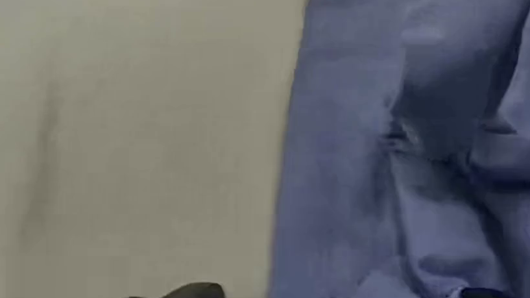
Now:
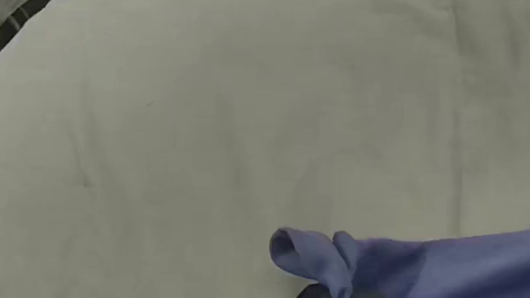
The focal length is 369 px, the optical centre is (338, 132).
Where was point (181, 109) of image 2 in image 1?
[179, 35]
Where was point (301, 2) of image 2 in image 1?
out of view
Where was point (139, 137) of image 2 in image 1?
[133, 62]
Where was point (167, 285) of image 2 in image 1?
[174, 190]
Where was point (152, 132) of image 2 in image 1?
[148, 56]
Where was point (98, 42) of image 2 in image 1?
out of view
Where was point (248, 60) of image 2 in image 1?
out of view
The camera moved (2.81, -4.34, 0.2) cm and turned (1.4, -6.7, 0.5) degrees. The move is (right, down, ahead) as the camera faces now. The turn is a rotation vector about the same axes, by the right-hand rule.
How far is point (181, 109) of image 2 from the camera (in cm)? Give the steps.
Same point in image 1: (179, 35)
Lens distortion: too large to triangulate
Estimated depth ≈ 24.2 cm
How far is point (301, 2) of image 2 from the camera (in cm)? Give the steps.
Same point in image 1: out of view, so can't triangulate
Estimated depth ≈ 30.6 cm
